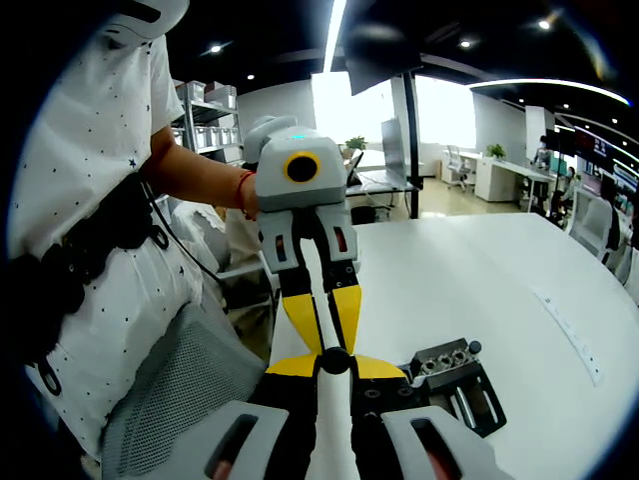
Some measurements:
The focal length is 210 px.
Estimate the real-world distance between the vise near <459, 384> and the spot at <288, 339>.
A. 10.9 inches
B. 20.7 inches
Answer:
A.
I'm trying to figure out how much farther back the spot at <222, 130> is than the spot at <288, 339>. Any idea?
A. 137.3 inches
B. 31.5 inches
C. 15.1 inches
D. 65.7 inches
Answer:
D.
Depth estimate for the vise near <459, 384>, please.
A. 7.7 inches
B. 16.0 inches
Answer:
A.
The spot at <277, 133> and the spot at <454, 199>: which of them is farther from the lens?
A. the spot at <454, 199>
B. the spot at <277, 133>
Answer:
A.
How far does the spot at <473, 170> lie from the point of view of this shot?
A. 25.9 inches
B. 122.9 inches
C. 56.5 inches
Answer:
B.
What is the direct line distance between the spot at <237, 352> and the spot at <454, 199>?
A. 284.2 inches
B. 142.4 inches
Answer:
B.
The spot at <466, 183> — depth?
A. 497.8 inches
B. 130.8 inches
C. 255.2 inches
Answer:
B.
